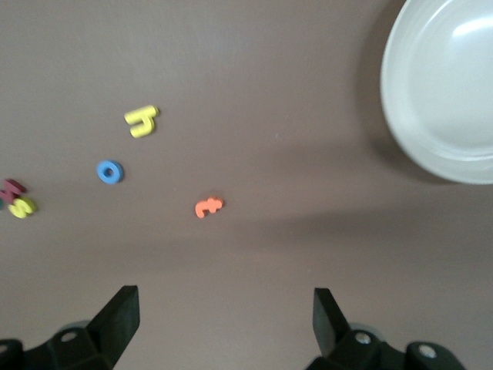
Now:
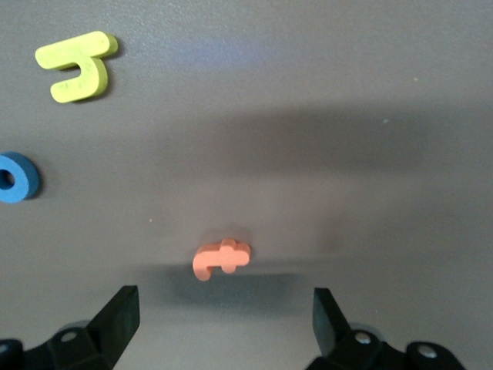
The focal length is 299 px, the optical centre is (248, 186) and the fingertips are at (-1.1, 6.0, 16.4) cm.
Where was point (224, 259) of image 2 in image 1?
[210, 205]
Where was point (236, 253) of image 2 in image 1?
[216, 202]
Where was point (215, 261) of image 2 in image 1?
[205, 207]
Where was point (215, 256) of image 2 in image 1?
[205, 204]
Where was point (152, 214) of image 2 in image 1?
[175, 186]
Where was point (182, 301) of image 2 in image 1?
[191, 230]
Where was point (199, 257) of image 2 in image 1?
[198, 205]
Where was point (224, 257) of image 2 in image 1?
[210, 204]
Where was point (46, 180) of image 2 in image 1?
[126, 173]
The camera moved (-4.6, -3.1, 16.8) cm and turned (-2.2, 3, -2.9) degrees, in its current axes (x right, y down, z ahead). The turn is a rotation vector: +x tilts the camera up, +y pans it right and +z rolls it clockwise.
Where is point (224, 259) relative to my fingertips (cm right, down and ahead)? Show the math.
Same point in image 1: (210, 205)
Lens distortion: small
Corrected for the turn = (210, 205) rotated by (2.2, -3, 2.9) degrees = (193, 191)
Parallax in y = 191 − 259 = -68 px
Pixels from centre = 191 − 186 = 5 px
Depth = (focal length × move down − pixels from centre × move ahead) ÷ parallax = (299 × (-3.1) − 5 × 16.8) ÷ (-68) = (-926.9 − 84) ÷ (-68) = -1010.9 ÷ (-68) = 14.9 cm
Right of the camera = (x − centre x) × depth ÷ focal length = (224 − 248) × 14.9 ÷ 299 = -1.2 cm
Down from the camera = (y − centre y) × depth ÷ focal length = (259 − 186) × 14.9 ÷ 299 = 3.6 cm
Offset = (right, down, depth) − fingertips = (-1.2, 3.6, 14.9) − (-1.1, 6.0, 16.4) = (-0.1, -2.4, -1.5) cm
Between the fingers? no
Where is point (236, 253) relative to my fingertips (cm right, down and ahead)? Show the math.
Same point in image 1: (216, 202)
Lens distortion: small
Corrected for the turn = (216, 202) rotated by (2.2, -3, 2.9) degrees = (200, 189)
Parallax in y = 189 − 253 = -64 px
Pixels from centre = 189 − 186 = 3 px
Depth = (focal length × move down − pixels from centre × move ahead) ÷ parallax = (299 × (-3.1) − 3 × 16.8) ÷ (-64) = (-926.9 − 50.4) ÷ (-64) = -977.3 ÷ (-64) = 15.3 cm
Right of the camera = (x − centre x) × depth ÷ focal length = (236 − 248) × 15.3 ÷ 299 = -0.6 cm
Down from the camera = (y − centre y) × depth ÷ focal length = (253 − 186) × 15.3 ÷ 299 = 3.4 cm
Offset = (right, down, depth) − fingertips = (-0.6, 3.4, 15.3) − (-1.1, 6.0, 16.4) = (0.5, -2.6, -1.1) cm
Between the fingers? no
